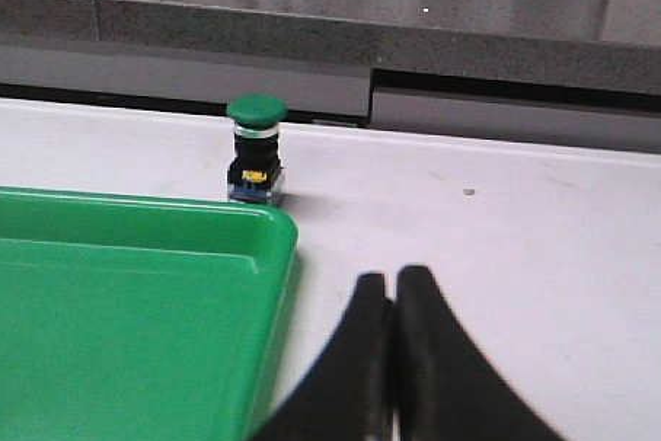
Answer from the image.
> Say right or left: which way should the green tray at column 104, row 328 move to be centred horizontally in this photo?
right
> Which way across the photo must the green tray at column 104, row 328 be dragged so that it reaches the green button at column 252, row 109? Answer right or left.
right
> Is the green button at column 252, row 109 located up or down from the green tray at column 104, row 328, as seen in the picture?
up
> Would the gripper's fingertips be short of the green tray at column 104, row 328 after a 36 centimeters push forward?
No.
